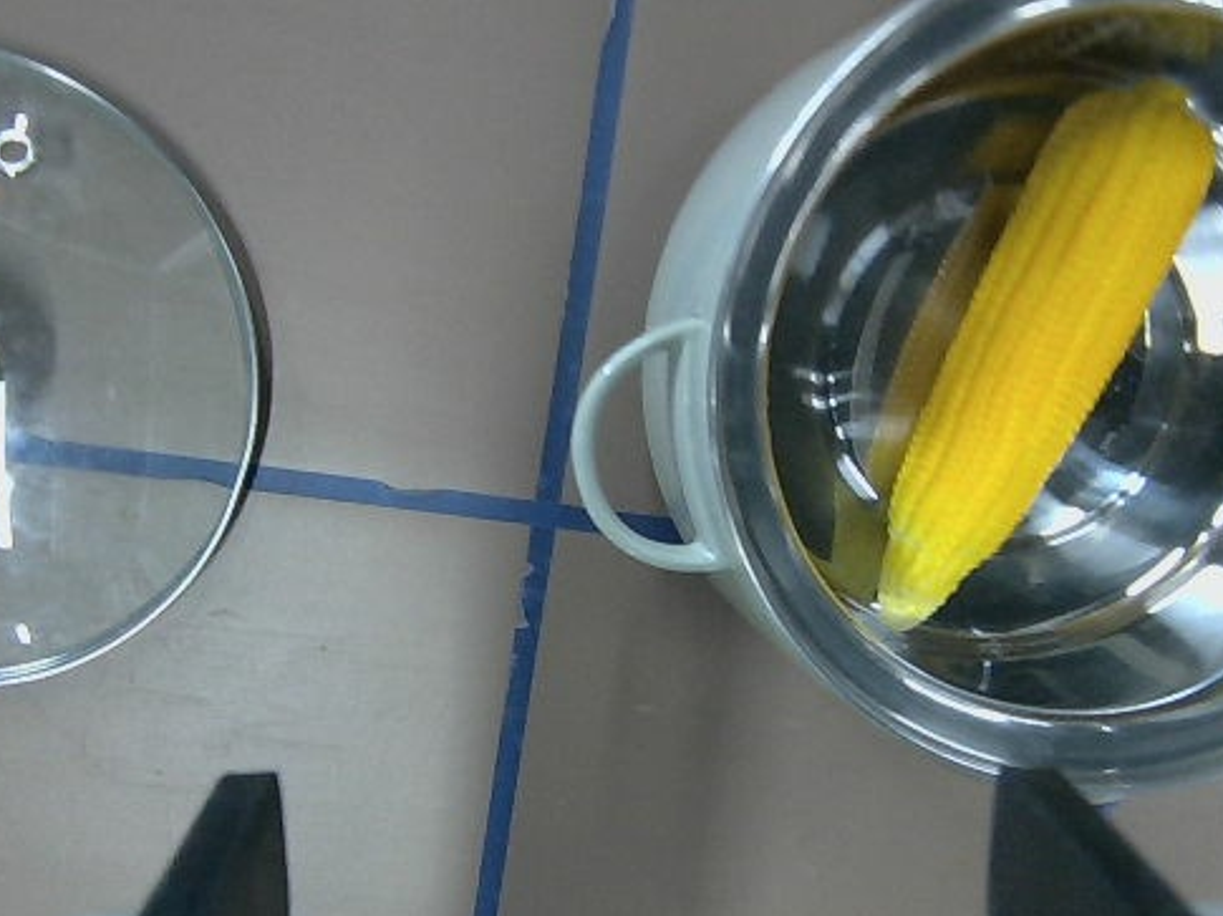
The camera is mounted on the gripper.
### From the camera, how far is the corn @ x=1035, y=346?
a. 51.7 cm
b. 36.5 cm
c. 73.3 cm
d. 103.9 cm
b. 36.5 cm

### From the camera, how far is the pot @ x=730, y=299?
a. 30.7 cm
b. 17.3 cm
a. 30.7 cm

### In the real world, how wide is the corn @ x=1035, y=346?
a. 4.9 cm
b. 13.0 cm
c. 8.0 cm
a. 4.9 cm

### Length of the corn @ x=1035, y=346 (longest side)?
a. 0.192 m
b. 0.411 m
a. 0.192 m

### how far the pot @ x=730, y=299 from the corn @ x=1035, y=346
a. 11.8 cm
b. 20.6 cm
a. 11.8 cm

